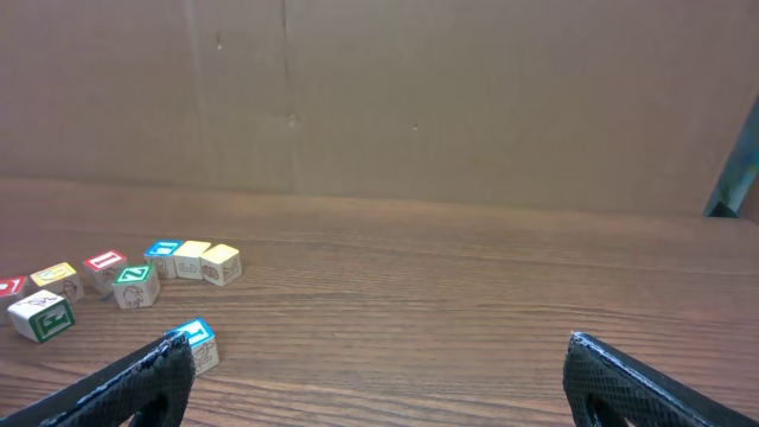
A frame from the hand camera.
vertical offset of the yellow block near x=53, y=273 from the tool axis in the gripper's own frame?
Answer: Down: 13.8 cm.
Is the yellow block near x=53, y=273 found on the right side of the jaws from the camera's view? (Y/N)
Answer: N
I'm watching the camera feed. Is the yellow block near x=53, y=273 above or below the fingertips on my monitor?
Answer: Above.
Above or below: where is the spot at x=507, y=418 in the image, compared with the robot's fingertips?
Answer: Below.
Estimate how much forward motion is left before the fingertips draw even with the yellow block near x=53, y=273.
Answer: Roughly 23.9 cm.
